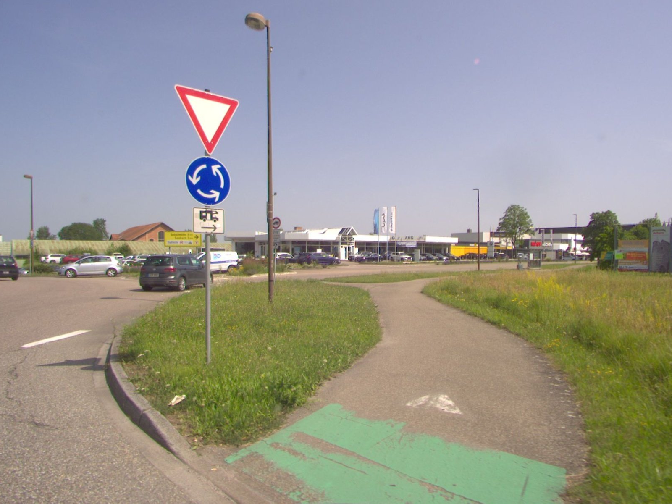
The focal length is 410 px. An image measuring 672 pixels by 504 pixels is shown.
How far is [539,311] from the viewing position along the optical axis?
9.74 metres

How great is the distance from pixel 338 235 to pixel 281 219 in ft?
166

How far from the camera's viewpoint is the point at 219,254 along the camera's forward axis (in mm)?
35361

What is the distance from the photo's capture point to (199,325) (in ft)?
26.3

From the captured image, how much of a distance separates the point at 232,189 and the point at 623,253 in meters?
40.5

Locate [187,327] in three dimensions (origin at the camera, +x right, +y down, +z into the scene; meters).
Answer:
(-2.64, 1.29, 7.31)

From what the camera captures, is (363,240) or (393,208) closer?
(393,208)

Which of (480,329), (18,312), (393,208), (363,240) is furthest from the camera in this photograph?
(363,240)

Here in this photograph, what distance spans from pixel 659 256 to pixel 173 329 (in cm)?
3952

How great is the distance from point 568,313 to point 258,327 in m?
6.90

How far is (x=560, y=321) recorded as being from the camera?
28.4ft

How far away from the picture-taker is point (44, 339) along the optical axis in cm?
728

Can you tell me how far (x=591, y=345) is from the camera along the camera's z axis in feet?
22.0

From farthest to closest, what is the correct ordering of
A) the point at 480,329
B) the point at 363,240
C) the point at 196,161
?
the point at 363,240 > the point at 480,329 > the point at 196,161

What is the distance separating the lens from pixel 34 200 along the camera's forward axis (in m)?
35.4

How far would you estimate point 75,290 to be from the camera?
653 inches

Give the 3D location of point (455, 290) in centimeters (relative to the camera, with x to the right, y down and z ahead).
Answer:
(451, 142, 1555)

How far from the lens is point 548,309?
9.77 meters

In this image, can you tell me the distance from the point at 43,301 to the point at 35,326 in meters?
4.71

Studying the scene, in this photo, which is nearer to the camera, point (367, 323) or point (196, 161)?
point (196, 161)

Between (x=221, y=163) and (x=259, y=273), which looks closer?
(x=221, y=163)

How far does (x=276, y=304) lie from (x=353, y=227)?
63131mm

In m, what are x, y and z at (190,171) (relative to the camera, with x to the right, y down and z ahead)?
(-1.75, -0.93, 4.98)
